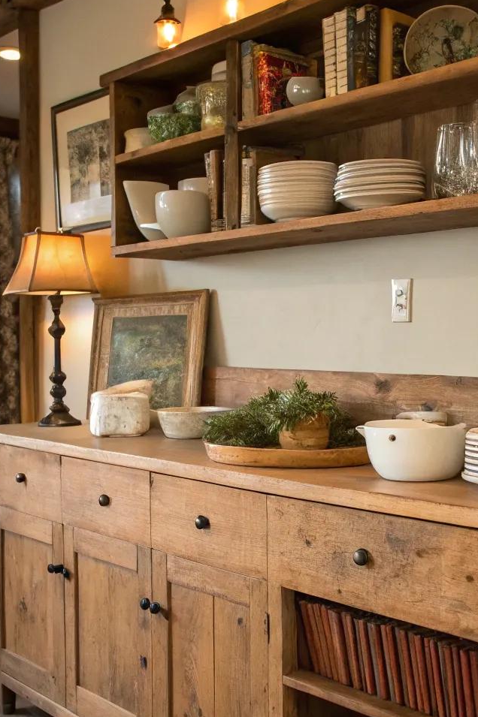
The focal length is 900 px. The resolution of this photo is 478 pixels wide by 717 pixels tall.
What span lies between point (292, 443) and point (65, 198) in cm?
194

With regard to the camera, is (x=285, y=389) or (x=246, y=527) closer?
(x=246, y=527)

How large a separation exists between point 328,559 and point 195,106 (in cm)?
148

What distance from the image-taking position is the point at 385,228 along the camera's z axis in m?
2.17

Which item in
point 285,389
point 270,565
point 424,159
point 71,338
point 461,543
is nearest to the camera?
point 461,543

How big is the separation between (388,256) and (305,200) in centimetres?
27

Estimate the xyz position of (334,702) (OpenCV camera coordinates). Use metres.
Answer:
(0.19, 0.70, 1.79)

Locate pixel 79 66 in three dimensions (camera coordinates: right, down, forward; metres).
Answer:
(-0.61, -1.12, 3.50)

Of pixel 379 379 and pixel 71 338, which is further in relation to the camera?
pixel 71 338

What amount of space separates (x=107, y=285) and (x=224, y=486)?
158 centimetres

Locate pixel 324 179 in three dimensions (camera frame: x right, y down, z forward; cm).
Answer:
(21, -44, 224)

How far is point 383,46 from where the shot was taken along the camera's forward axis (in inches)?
83.1

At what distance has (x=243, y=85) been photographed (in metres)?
2.41

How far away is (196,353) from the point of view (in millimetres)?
2878

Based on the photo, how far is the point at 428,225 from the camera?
2114 millimetres

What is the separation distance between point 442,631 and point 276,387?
118cm

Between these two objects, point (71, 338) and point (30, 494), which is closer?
point (30, 494)

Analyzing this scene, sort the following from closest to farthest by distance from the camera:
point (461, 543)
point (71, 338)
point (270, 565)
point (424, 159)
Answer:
point (461, 543) → point (270, 565) → point (424, 159) → point (71, 338)

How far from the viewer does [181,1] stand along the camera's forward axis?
9.89 feet

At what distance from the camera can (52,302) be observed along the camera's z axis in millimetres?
3186

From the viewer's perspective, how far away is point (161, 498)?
2.18m

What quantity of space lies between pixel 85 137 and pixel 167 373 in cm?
108

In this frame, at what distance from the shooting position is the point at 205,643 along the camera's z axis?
2070 mm
